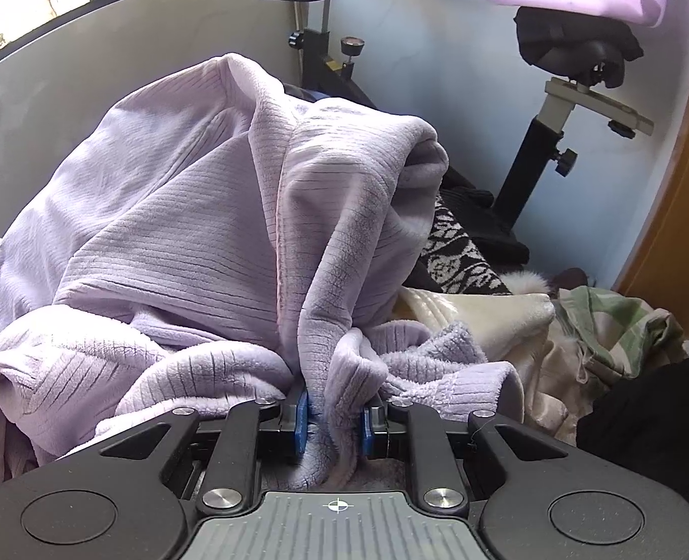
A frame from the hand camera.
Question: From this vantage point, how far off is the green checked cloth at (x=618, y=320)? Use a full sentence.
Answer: The distance from the camera to the green checked cloth at (x=618, y=320) is 0.317 meters.

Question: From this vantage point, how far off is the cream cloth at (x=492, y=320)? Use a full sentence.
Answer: The distance from the camera to the cream cloth at (x=492, y=320) is 0.208 meters.

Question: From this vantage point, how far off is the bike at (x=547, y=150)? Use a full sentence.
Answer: The distance from the camera to the bike at (x=547, y=150) is 0.571 meters.

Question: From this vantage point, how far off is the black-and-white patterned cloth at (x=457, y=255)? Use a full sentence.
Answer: The distance from the camera to the black-and-white patterned cloth at (x=457, y=255) is 0.286 meters.

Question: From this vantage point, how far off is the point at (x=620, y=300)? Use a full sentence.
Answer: The distance from the camera to the point at (x=620, y=300) is 0.325 meters.

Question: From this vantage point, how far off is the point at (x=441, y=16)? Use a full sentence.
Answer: The distance from the camera to the point at (x=441, y=16) is 0.807 meters.

